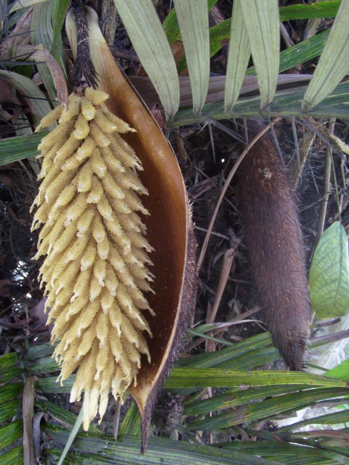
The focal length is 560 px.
Q1. Estimate how far from the lens pixel [261, 203] is.
A1. Roughly 72.4 cm.

Q2. If I'm looking through this camera, how far away is the yellow flower spike @ [86, 341]?
A2. I'd say 49.8 cm.

Q3. What depth does the camera see the dried palm sheath @ [110, 238] at?
A3. The camera is 51.0 cm from the dried palm sheath @ [110, 238].

Q4. which of pixel [79, 85] and pixel [292, 310] does the camera see from farther away
A4. Pixel [292, 310] sits farther back.

Q5. Is pixel [130, 218] nearer than 77 cm to the camera or not? (Y/N)
A5. Y

Q6. how far apart the yellow flower spike @ [86, 341] and the dried palm sheath @ [110, 238]
A6. Close to 9.5 cm.

